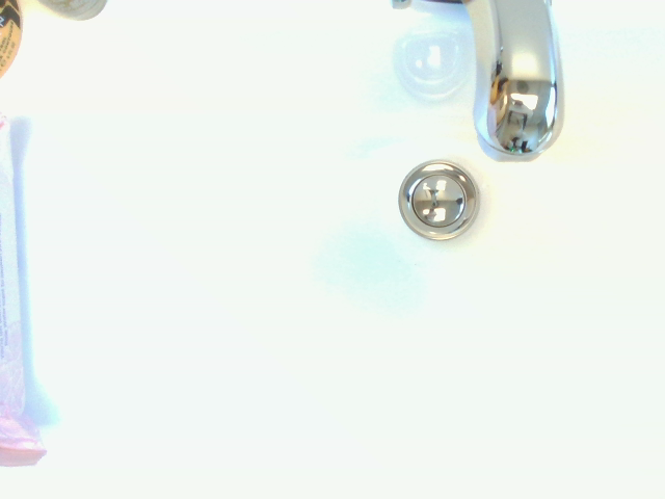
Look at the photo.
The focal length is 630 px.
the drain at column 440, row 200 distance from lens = 51.3 cm
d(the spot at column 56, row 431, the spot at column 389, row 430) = 27.2 cm
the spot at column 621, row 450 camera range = 49.3 cm
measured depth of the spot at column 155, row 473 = 51.3 cm
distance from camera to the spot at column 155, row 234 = 53.4 cm
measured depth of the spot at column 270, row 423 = 51.2 cm
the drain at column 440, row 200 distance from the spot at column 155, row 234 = 24.0 cm
